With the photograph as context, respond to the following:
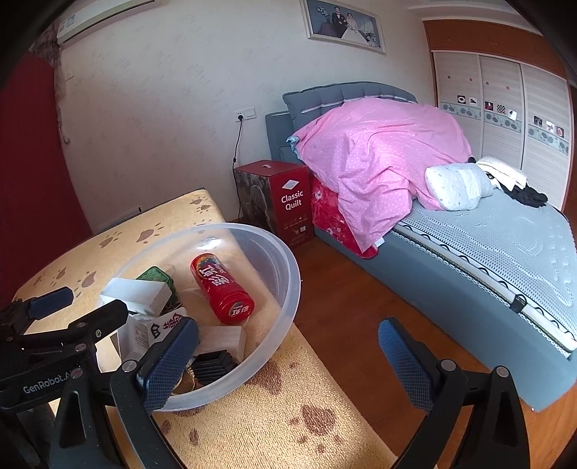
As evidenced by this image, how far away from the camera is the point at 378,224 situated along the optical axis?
38.15 inches

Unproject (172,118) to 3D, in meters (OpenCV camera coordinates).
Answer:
(-0.816, -0.944, 1.169)

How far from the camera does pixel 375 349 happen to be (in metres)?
0.834

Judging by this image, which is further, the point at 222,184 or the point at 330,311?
the point at 222,184

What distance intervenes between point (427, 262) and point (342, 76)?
1.867m

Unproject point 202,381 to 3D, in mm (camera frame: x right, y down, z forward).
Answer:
(-61, 89, 129)

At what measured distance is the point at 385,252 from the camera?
1016 mm

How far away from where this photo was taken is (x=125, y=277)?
220 mm

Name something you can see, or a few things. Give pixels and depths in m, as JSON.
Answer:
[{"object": "wooden floor", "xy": [346, 307], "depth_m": 1.041}, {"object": "bowl", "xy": [284, 288], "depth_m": 0.181}, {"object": "pink quilt", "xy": [382, 144], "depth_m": 0.849}, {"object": "tube", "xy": [220, 286], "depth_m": 0.186}]

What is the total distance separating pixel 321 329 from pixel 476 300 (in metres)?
0.687

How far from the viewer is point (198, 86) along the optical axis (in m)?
1.137

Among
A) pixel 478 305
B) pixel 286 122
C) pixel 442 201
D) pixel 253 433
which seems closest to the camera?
pixel 253 433

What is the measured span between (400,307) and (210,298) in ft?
3.375

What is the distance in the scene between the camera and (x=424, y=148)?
915 mm

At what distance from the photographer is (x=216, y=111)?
130.0cm

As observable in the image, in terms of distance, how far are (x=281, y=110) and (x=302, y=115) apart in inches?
10.23

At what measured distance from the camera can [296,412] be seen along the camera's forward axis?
4.83 inches
